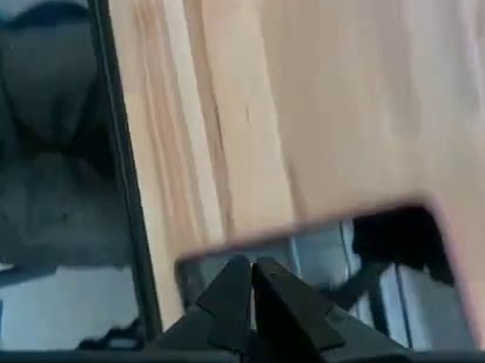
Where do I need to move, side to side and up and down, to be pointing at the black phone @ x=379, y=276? 6.7 cm to the right / 4.2 cm down.
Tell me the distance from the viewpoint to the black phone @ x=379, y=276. Approximately 19.0 cm.
